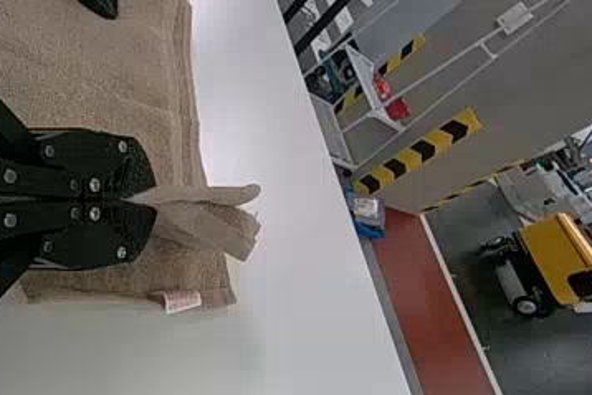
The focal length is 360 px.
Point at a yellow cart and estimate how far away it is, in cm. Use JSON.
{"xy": [554, 275], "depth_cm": 307.6}
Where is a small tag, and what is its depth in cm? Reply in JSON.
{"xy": [179, 301], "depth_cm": 24.5}
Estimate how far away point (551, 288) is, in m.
3.078
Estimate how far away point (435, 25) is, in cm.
209.1
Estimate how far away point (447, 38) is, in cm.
202.1
